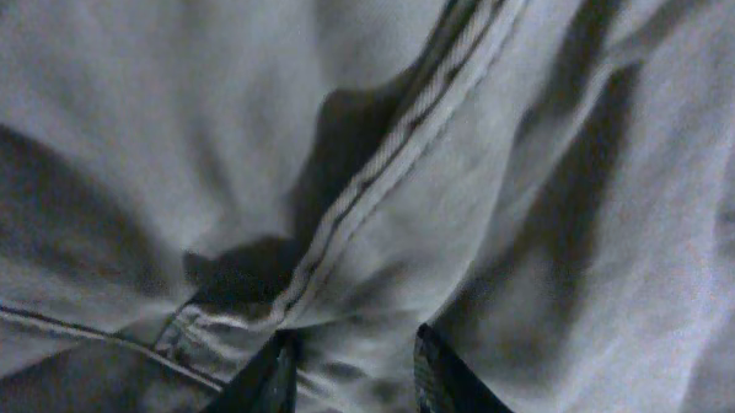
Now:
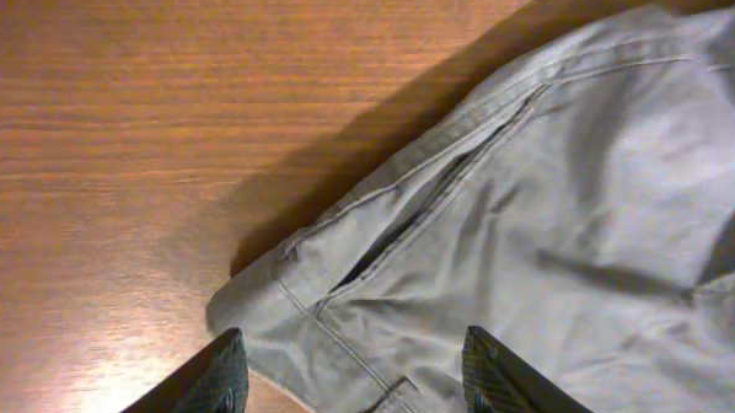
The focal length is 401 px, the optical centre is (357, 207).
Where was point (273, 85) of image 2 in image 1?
out of view
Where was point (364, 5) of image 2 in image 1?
out of view
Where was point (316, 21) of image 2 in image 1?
out of view
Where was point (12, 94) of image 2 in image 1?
out of view
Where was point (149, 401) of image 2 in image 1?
on the gripper
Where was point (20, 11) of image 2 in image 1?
out of view
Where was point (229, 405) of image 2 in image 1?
on the gripper
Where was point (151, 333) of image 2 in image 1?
out of view
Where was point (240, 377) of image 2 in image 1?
on the gripper
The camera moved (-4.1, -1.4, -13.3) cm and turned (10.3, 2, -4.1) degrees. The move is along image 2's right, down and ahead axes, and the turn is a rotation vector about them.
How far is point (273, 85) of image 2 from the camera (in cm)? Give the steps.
In image 1: out of view, so can't triangulate
Depth ≈ 18.2 cm
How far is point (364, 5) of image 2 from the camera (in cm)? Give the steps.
In image 1: out of view, so can't triangulate
Depth ≈ 17.6 cm
